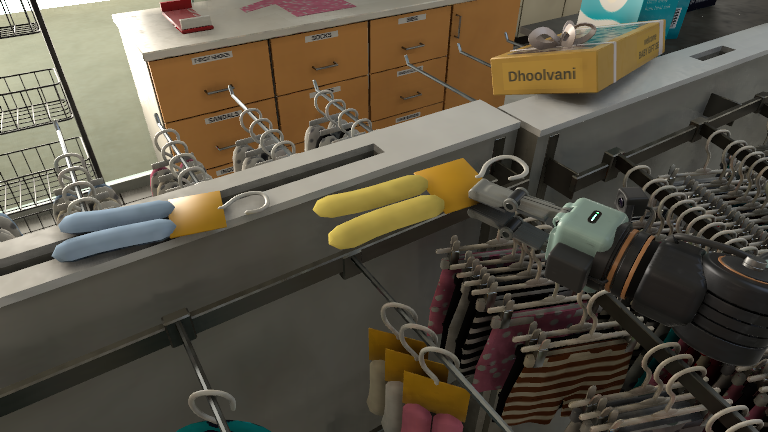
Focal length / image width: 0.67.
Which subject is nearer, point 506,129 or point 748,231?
point 506,129

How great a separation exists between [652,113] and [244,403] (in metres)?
0.92

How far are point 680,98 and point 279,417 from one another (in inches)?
39.09

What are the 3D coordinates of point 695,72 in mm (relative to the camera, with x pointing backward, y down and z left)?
(-1041, -287, -623)

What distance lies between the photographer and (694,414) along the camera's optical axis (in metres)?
0.67

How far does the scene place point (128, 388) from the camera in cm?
69.8

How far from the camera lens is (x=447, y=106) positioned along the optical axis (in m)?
2.71

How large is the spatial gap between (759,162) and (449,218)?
0.60 meters

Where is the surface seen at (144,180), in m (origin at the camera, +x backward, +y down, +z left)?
(-2.625, -0.179, 1.208)

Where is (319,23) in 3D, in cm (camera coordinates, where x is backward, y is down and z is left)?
(-205.0, -75.8, 25.4)

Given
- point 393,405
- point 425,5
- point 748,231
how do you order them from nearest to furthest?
point 393,405 → point 748,231 → point 425,5

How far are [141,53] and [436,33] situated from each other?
1.29m

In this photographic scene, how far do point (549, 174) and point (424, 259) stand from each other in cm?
26.3

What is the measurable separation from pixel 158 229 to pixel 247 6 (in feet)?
6.08

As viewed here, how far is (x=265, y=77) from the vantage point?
206.2cm

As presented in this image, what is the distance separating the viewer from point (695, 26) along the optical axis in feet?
4.72

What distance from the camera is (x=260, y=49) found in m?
1.99

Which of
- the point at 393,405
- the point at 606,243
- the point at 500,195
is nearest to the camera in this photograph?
the point at 606,243

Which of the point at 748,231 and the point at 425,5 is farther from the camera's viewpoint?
the point at 425,5

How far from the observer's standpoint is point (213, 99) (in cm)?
199.1

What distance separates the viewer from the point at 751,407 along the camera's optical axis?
0.75 metres

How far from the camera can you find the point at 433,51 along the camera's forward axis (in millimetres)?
2464

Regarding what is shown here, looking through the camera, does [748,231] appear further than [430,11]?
No
